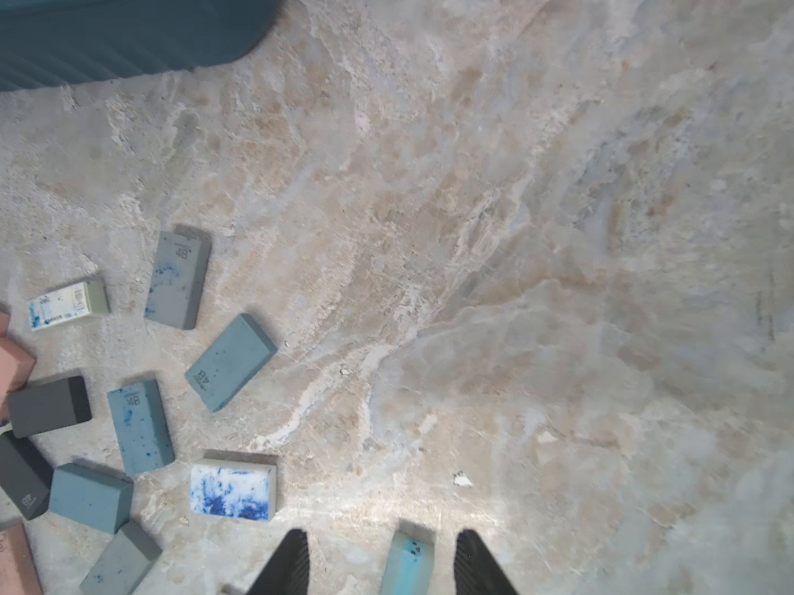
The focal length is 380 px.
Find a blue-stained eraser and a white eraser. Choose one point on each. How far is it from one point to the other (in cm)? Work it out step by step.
Blue-stained eraser: at (89, 496), depth ≈ 20.8 cm
White eraser: at (74, 302), depth ≈ 20.4 cm
Difference in the image plane ≈ 10.0 cm
Depth difference = 20.8 − 20.4 = 0.4 cm
Straight-line distance = √(difference in the image plane² + depth difference²) = √(10.0² + 0.4²) = 10.0 cm
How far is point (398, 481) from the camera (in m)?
0.19
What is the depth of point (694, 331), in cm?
16.2
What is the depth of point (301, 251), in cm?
19.3
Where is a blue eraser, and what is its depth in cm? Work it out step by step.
Pixel: (137, 412)
Edge pixels: (116, 433), (165, 421)
Span in pixels = √((165 − 116)² + (433 − 421)²) = 50 px
Physical span ≈ 2.6 cm
Distance from the camera = focal length × physical span / span in pixels = 380 × 2.6 / 50 = 19.8 cm
